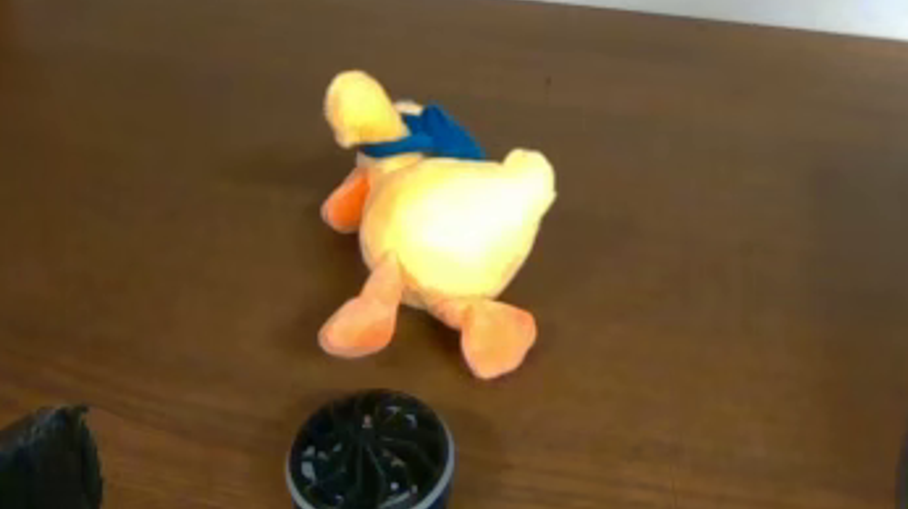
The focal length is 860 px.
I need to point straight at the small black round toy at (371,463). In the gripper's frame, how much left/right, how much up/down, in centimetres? The gripper should go 4.0 centimetres left and 12.8 centimetres down.
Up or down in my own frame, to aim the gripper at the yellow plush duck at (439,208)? In the tool frame, the vertical direction toward the yellow plush duck at (439,208) is down.
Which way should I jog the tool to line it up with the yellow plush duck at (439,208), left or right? Left!
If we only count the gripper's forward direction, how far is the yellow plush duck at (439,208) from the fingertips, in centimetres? 20.9 centimetres in the pointing direction.
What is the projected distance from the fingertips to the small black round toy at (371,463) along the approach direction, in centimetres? That'd be 12.0 centimetres.
